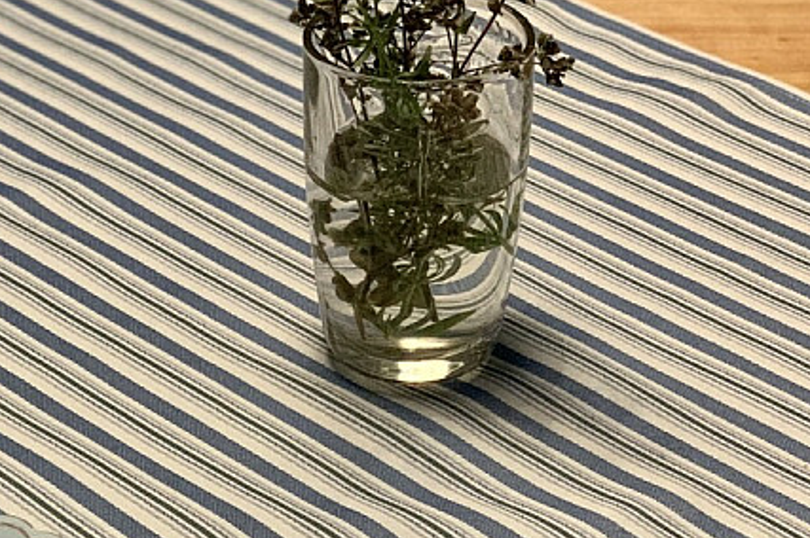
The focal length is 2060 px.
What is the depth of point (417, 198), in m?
1.053
